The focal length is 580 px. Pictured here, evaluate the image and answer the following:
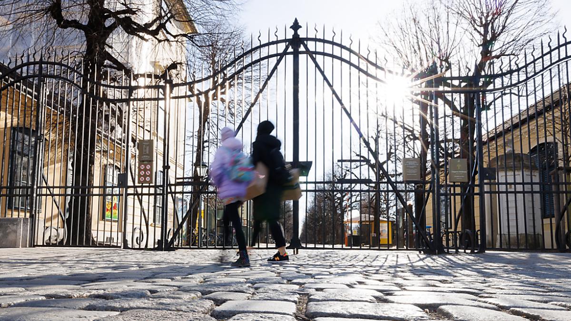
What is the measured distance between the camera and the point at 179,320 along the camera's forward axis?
2.66 m

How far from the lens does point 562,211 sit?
34.6ft

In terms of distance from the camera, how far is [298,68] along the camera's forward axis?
10.7m

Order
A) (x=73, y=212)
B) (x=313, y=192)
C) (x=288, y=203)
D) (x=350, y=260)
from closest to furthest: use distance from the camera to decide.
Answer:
(x=350, y=260) < (x=313, y=192) < (x=73, y=212) < (x=288, y=203)

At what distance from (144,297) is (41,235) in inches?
389

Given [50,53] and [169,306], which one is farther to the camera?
[50,53]

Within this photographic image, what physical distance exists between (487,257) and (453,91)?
2.91 m

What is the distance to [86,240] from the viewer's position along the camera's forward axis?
14.2 meters

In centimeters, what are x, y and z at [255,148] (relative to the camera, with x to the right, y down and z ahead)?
(-38, -15, 740)

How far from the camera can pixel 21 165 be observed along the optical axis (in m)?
11.5

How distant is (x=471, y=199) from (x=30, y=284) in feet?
29.6

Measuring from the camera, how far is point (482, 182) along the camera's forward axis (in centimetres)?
1016

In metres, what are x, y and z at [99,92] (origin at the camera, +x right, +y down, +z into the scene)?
(-3.71, -1.36, 11.54)

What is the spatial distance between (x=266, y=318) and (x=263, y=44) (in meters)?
8.57

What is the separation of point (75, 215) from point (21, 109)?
19.2 feet

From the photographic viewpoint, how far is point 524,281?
5.17 meters

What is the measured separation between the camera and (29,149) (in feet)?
37.2

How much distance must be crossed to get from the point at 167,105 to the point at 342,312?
8.51 m

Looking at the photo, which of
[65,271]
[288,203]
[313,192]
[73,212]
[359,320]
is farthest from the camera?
[288,203]

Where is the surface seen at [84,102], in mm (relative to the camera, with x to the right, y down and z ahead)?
(-4040, -1179, 11656)

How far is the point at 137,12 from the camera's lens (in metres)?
18.7

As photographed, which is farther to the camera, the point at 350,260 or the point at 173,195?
the point at 173,195

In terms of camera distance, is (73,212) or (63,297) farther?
(73,212)
